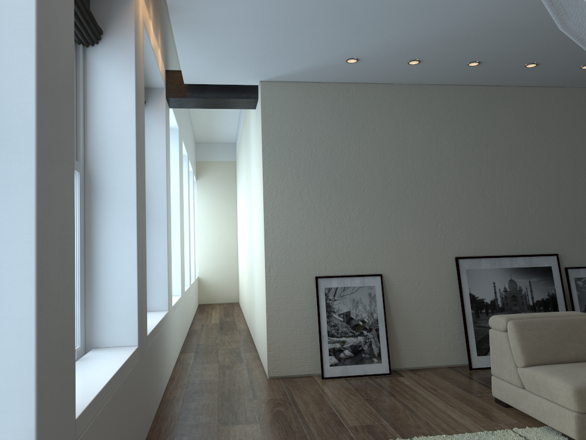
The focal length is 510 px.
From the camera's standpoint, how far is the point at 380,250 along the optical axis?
5272 mm

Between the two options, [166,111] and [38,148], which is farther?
[166,111]

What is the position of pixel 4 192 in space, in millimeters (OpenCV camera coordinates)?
(-841, -79, 1478)

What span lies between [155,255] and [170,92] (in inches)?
67.4

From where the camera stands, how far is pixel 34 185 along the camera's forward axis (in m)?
1.49

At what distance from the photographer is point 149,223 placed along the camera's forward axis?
523 centimetres

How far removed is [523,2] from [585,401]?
8.97 feet

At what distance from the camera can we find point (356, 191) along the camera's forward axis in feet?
17.3

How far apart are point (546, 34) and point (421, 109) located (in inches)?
57.4

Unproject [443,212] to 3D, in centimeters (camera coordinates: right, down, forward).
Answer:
(160, -8, 539)

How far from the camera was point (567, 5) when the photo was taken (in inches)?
8.1

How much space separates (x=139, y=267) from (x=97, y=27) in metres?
1.55

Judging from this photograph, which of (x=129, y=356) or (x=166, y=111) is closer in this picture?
(x=129, y=356)

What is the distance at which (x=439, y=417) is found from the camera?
374 centimetres

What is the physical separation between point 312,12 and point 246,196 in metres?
4.73

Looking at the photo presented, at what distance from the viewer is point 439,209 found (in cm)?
539

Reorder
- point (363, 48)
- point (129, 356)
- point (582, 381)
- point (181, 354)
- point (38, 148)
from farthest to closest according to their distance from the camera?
1. point (181, 354)
2. point (363, 48)
3. point (582, 381)
4. point (129, 356)
5. point (38, 148)

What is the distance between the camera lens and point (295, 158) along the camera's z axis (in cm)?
520

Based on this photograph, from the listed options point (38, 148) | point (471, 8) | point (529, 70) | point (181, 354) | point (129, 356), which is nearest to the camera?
point (38, 148)

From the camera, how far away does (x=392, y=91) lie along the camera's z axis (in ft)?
17.7

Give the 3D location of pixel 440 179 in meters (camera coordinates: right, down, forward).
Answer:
(1.58, -0.43, 5.41)

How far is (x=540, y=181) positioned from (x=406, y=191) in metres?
1.54
